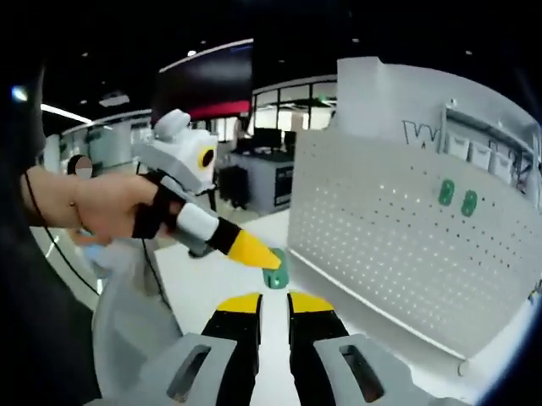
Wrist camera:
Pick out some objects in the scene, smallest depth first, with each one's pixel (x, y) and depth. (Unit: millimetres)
1. green plastic part: [279, 278]; 164 mm
2. large black television: [216, 82]; 556 mm
3. black office chair: [233, 181]; 2666 mm
4. black computer monitor: [244, 145]; 2858 mm
5. black computer monitor: [272, 138]; 2940 mm
6. black computer monitor: [290, 136]; 3785 mm

